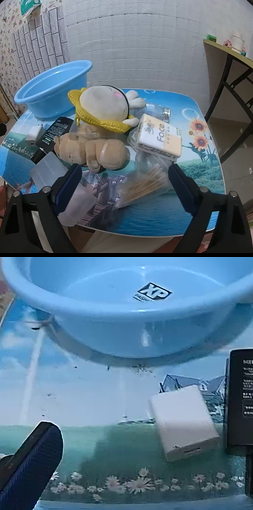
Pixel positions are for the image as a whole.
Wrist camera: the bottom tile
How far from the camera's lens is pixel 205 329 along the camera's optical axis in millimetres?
235

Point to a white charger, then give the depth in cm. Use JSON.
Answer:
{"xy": [190, 422], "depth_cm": 19.5}

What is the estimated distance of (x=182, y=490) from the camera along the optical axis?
191 millimetres

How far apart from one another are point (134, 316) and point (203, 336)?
0.347 ft

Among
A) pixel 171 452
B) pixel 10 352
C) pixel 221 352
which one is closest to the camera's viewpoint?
pixel 171 452

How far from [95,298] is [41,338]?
0.075 m

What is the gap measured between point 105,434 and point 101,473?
0.032 m

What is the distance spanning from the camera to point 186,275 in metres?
0.317

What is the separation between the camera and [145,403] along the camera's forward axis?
9.22 inches

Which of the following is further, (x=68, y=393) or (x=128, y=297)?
(x=128, y=297)

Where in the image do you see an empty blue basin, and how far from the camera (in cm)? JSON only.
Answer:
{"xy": [142, 270], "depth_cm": 32.9}

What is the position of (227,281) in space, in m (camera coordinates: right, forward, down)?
(0.106, 0.283, -0.108)

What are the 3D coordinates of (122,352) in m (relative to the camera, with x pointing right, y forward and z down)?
(-0.003, 0.240, -0.025)

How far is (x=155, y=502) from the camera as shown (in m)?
0.189

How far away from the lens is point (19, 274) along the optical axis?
7.68 inches

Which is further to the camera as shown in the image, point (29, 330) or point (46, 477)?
point (29, 330)

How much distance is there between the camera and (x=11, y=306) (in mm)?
325

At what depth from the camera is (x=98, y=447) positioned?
217mm

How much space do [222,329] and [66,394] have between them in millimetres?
159
